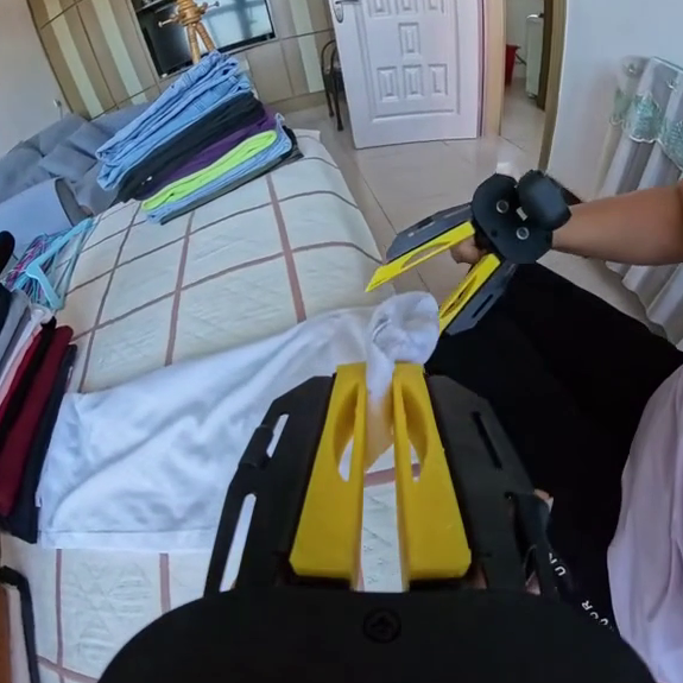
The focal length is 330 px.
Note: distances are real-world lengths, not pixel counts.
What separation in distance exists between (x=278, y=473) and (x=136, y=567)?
0.444 meters

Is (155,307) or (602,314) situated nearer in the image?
(602,314)

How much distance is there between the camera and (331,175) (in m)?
0.866

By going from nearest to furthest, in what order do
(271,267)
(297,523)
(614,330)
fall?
(297,523) < (614,330) < (271,267)

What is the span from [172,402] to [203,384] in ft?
0.193

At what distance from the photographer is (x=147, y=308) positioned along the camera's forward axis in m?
0.643

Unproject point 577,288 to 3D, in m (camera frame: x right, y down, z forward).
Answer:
(0.413, -0.103, 0.494)

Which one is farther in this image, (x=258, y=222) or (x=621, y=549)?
(x=258, y=222)

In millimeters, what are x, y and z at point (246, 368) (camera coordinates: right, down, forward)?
(-141, 39, 483)

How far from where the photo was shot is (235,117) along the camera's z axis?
758mm

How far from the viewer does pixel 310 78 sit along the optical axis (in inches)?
127.86

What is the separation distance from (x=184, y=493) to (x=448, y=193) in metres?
2.166

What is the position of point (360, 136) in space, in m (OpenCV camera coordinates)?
(0.133, -1.717, 2.503)

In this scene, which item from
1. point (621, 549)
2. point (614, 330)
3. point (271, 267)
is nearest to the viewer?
point (621, 549)

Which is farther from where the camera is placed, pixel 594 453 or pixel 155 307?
pixel 155 307

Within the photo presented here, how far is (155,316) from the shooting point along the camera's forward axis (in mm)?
618

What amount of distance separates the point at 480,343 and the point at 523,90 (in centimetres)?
508.3

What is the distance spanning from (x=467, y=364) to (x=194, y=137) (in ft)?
2.827

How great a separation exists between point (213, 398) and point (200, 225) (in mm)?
548

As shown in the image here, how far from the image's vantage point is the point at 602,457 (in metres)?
0.349

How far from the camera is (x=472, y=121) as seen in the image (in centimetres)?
241.4

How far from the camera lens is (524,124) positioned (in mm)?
2691

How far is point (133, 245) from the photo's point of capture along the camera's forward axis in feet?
2.781
